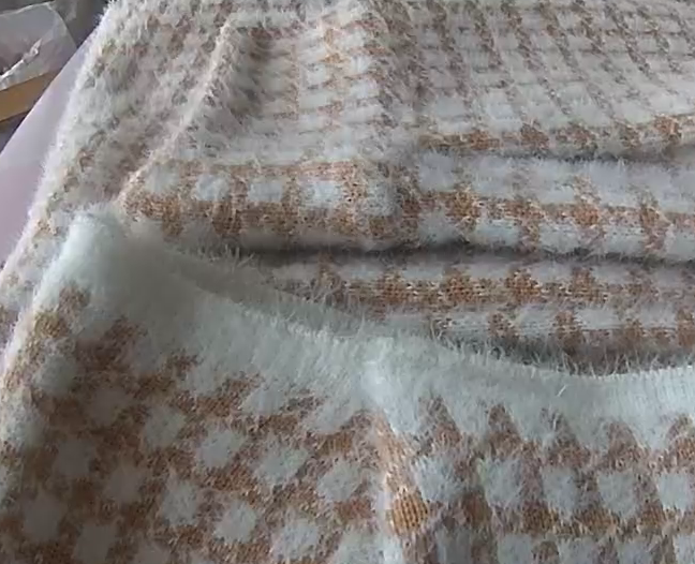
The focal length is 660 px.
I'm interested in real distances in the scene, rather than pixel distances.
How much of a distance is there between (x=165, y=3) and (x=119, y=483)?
0.654 ft

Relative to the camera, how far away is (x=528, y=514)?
0.106 m

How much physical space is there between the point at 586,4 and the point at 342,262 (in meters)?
0.146

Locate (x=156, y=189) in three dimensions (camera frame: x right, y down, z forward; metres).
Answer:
(-0.045, -0.023, 0.152)

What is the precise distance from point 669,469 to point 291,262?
90mm

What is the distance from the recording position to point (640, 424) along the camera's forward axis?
4.52 inches

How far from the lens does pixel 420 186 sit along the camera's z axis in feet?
0.469

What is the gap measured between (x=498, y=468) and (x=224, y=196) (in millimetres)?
85

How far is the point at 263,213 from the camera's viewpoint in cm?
14.7

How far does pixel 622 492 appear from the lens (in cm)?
10.7

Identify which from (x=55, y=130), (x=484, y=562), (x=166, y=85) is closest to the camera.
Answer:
(x=484, y=562)

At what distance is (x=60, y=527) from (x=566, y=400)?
10.0 cm

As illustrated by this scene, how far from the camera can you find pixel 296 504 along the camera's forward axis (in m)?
0.114

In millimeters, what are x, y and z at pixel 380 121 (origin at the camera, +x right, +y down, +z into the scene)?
(8, -42, 169)

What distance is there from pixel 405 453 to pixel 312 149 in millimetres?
78

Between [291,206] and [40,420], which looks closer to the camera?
[40,420]

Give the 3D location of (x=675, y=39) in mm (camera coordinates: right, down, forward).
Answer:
(111, -92, 203)

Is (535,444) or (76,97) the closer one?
(535,444)

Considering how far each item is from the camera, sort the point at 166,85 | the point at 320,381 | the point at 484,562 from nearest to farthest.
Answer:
the point at 484,562, the point at 320,381, the point at 166,85

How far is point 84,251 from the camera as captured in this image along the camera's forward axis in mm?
129

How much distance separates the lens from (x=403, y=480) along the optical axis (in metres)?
0.111

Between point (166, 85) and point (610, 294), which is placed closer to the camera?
point (610, 294)

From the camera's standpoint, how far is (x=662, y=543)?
9.9 centimetres
